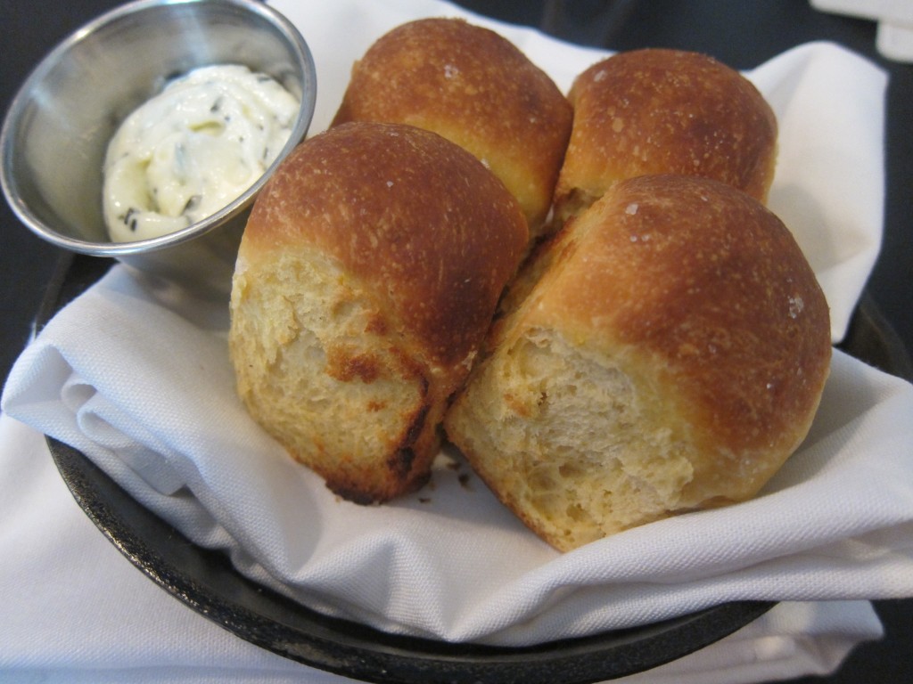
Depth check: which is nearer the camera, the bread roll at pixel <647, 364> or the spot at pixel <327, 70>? The bread roll at pixel <647, 364>.
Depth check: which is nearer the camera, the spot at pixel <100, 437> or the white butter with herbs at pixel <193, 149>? The spot at pixel <100, 437>.
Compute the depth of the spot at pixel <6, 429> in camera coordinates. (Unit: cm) About 18.5 cm.
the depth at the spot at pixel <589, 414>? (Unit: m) About 0.145 m.
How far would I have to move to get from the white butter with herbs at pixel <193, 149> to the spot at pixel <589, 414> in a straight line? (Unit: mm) About 104 mm.
